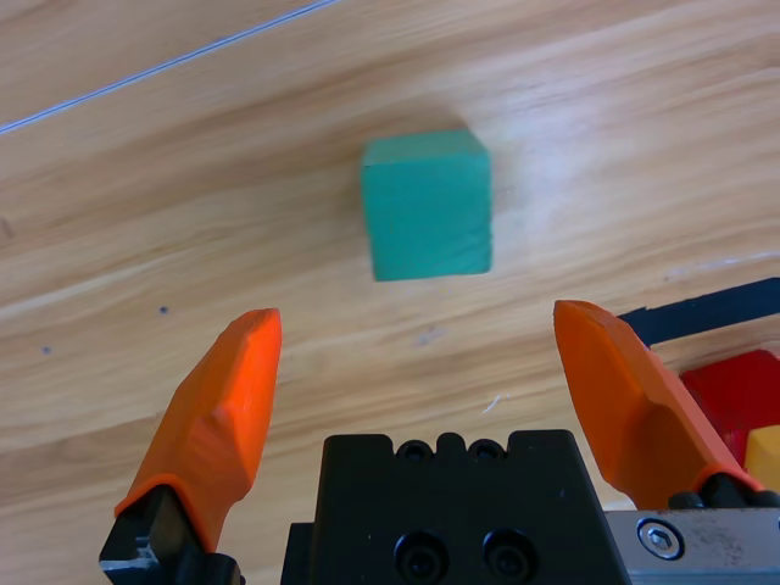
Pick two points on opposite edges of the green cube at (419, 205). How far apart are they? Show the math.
Real size: about 4.0 cm
Edges: (363, 210), (492, 199)
Size in the image = sqrt((492 - 363)^2 + (210 - 199)^2) = 129 px
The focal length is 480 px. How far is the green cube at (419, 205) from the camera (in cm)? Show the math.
Distance from the camera = focal length * real size / size in the image = 480 * 4.0 / 129 = 14.9 cm
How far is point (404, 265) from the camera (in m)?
0.16
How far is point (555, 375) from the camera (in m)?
0.23
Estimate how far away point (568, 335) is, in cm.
13.3
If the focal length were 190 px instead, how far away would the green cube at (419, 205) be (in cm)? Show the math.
Distance from the camera = focal length * real size / size in the image = 190 * 4.0 / 129 = 5.9 cm
